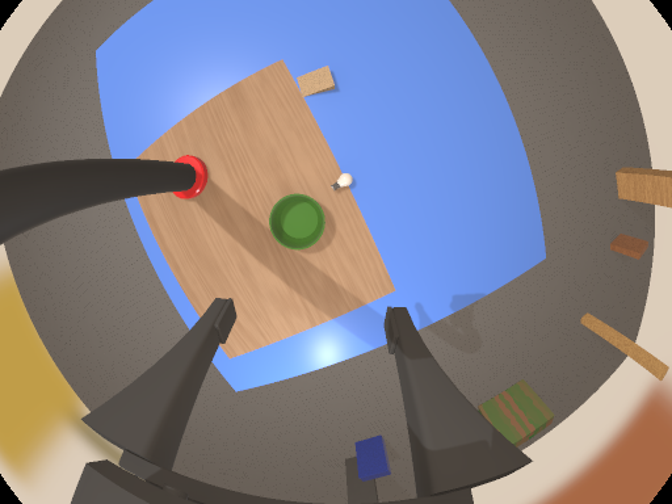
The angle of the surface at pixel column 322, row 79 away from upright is 74 degrees.
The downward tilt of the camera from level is 76 degrees.
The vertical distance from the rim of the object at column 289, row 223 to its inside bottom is 35 millimeters.
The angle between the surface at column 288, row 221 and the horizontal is 2 degrees.
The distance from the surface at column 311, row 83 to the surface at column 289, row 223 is 279 millimeters.
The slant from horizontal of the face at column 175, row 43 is 0 degrees.
